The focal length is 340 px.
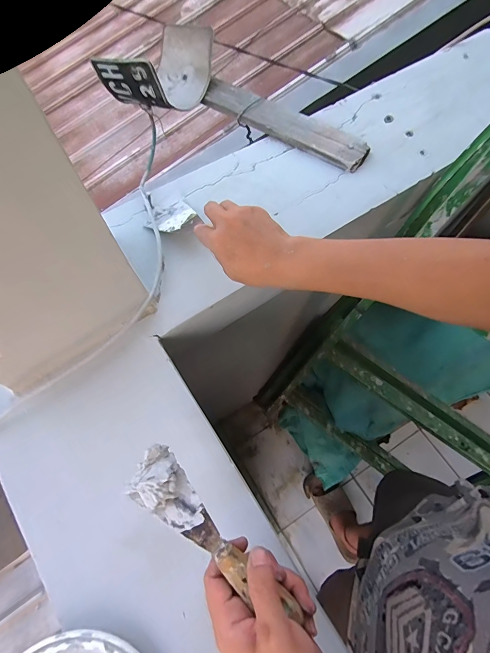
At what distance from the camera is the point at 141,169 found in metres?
2.057

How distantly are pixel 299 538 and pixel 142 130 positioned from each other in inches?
92.57

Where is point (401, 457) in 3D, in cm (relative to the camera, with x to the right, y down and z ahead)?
(56.4, 47.1, 124.1)

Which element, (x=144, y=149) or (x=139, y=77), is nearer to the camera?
(x=139, y=77)

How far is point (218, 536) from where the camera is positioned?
29.0cm

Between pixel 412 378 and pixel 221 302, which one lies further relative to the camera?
pixel 412 378

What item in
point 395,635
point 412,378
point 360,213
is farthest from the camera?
point 412,378

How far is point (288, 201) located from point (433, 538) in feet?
1.490

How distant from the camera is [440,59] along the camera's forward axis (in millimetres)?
649

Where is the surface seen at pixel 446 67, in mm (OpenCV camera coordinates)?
(374, -482, 640)

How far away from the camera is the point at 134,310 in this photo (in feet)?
1.407

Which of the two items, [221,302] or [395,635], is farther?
[221,302]

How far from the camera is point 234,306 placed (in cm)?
45.6

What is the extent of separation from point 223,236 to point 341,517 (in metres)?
1.069

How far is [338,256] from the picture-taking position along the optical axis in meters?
0.313

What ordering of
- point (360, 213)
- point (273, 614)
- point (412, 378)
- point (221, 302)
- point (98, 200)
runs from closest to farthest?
point (273, 614)
point (221, 302)
point (360, 213)
point (412, 378)
point (98, 200)

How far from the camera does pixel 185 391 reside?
402mm

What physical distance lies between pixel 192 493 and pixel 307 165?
0.491m

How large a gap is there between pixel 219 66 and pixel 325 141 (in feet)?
7.823

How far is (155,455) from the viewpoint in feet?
0.972

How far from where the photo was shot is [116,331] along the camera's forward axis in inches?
17.18

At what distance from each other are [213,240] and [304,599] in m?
0.329

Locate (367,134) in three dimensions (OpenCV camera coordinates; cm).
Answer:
(20.4, -32.0, 57.5)
